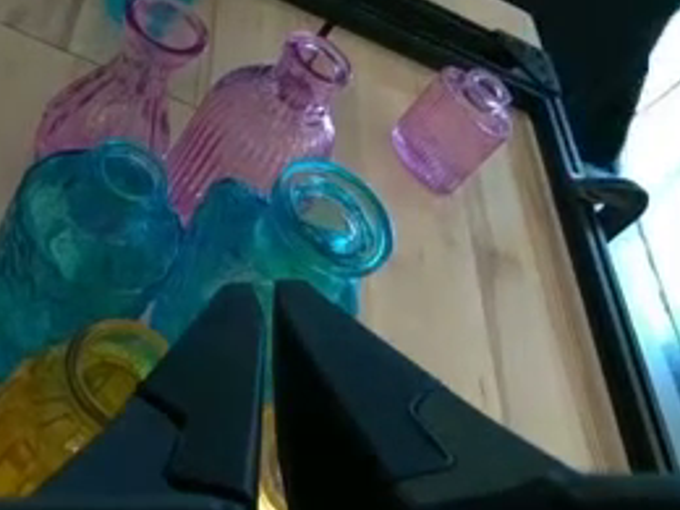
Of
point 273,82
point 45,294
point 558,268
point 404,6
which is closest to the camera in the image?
point 45,294

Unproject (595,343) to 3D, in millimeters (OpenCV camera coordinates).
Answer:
(172, 60, 642)

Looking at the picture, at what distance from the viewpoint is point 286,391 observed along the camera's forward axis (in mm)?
90

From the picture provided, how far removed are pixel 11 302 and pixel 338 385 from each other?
0.244 m

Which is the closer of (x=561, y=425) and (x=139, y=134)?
(x=139, y=134)

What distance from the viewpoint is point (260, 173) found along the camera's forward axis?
0.351 metres

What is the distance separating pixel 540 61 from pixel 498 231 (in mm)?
244

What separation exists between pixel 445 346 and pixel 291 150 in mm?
239

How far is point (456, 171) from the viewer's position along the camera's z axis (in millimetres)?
636

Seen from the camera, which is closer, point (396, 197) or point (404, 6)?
point (396, 197)

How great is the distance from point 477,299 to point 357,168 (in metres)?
0.119

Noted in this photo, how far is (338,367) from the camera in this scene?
0.082 m

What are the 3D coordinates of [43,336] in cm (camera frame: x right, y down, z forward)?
(-10.5, 2.9, 29.3)

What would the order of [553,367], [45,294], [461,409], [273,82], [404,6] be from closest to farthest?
[461,409], [45,294], [273,82], [553,367], [404,6]

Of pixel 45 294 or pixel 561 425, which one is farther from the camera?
pixel 561 425

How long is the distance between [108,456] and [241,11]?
626 mm

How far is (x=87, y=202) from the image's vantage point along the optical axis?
27.8 centimetres

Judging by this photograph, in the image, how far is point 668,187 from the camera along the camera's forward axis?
2.982 metres

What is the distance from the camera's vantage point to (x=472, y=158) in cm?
62.8

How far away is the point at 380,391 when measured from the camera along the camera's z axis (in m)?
0.078

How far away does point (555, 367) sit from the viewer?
1.972ft

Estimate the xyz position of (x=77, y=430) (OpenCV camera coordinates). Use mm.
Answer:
(-70, 47, 224)

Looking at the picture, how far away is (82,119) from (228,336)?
0.287 meters
